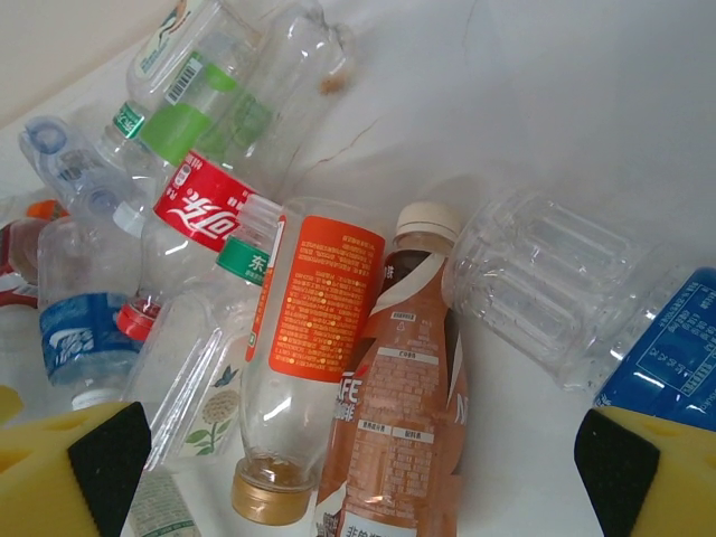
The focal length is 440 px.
<question>Figure out whether the orange-labelled bottle near <326, 302> or point <118, 180> is nearer the camera.</question>
<answer>the orange-labelled bottle near <326, 302></answer>
<question>nearer the camera? point <45, 26> or the brown bottle near <391, 414></question>
<answer>the brown bottle near <391, 414></answer>
<question>Please give distance of the brown bottle near <391, 414> from the orange-labelled bottle near <326, 302>.</question>
<answer>approx. 60 mm</answer>
